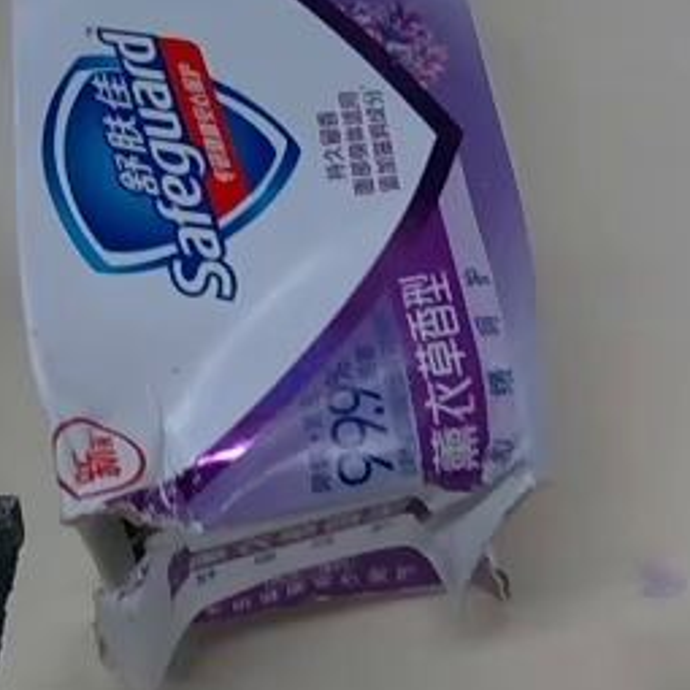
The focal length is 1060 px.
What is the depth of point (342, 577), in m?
0.13
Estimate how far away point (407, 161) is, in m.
0.12
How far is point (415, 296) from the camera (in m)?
0.11
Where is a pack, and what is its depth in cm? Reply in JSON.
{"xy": [271, 234], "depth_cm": 11.4}
